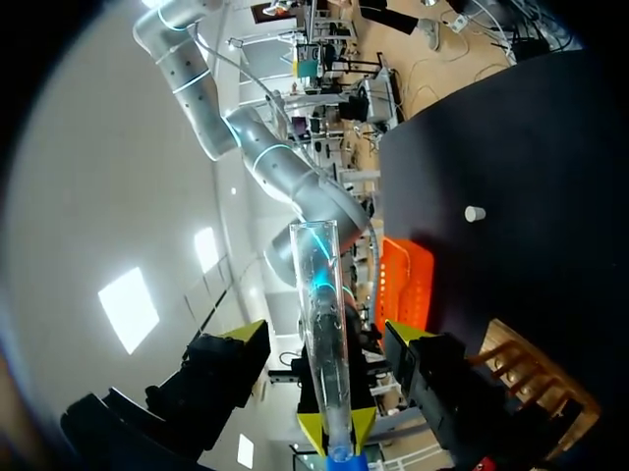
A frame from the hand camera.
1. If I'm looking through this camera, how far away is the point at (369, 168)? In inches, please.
116.2 inches
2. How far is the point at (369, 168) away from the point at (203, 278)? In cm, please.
293.9 centimeters
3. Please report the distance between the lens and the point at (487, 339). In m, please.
0.205 meters
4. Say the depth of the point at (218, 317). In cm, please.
285.6 centimeters
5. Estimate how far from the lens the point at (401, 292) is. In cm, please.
36.6 centimeters
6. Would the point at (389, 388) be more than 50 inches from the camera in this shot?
yes
